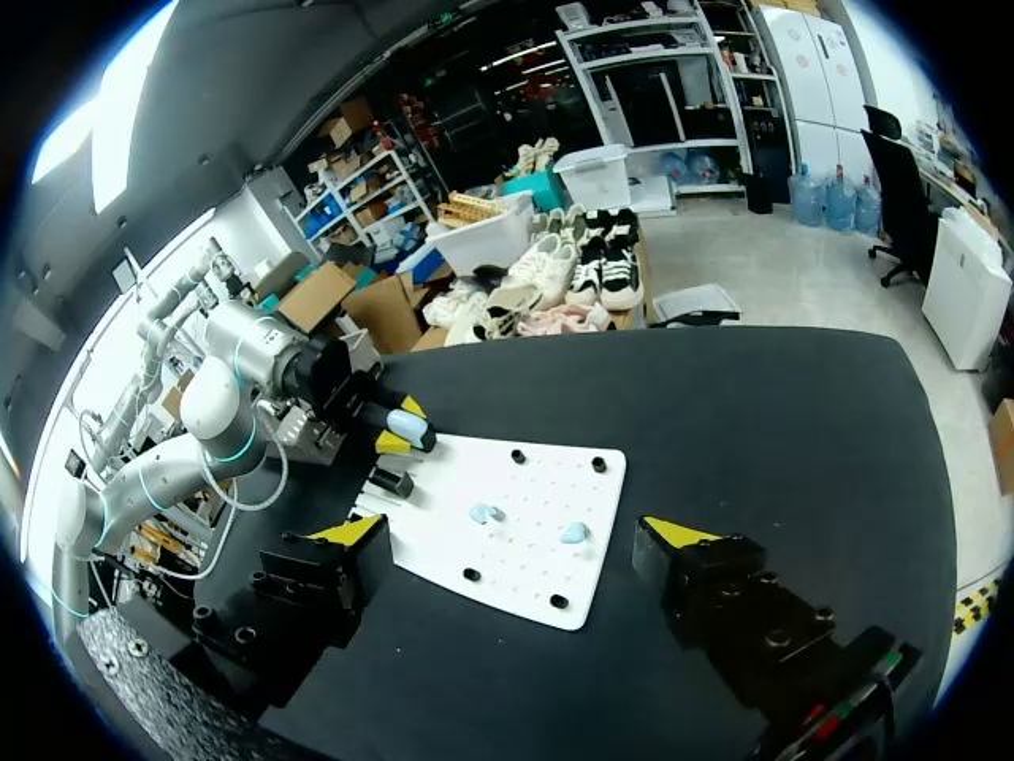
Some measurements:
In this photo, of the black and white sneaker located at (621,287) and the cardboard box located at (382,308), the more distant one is the cardboard box.
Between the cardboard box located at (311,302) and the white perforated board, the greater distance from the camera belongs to the cardboard box.
